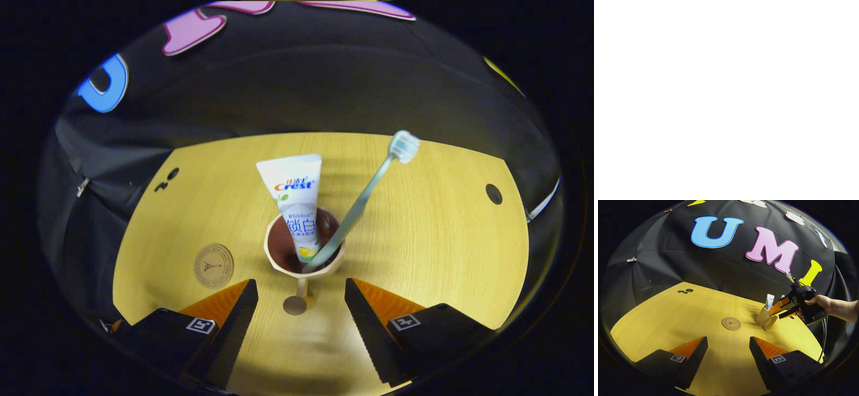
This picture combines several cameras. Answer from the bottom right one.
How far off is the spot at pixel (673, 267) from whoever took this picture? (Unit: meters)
Roughly 0.49 m from the viewpoint.
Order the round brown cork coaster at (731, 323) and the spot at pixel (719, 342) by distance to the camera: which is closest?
It's the spot at pixel (719, 342).
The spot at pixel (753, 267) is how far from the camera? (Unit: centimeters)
That's 52 cm.
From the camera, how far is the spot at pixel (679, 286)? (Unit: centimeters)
Roughly 52 cm from the viewpoint.
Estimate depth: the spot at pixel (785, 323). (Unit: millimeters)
That's 444 mm.
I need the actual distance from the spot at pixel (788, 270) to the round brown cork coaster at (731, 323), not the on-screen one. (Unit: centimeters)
They're about 57 cm apart.
